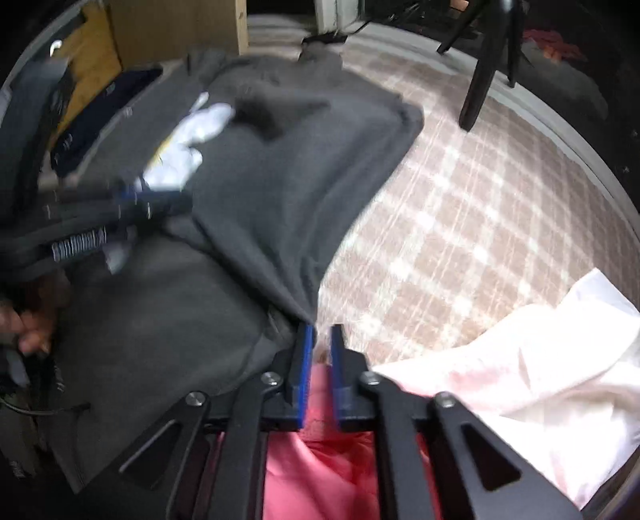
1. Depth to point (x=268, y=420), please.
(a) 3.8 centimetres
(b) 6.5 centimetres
b
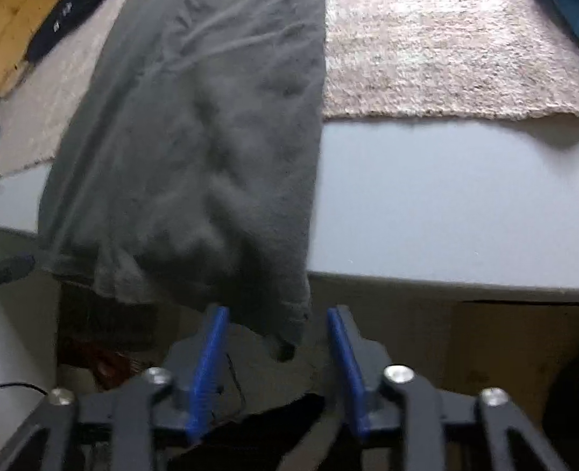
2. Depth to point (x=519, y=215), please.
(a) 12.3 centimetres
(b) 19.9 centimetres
a
